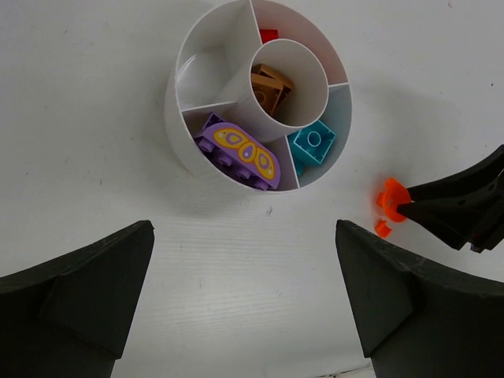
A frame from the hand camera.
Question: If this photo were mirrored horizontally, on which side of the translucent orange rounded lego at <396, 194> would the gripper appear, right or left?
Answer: right

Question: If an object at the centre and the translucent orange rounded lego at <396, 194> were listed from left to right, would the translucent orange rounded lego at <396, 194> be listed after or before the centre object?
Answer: after

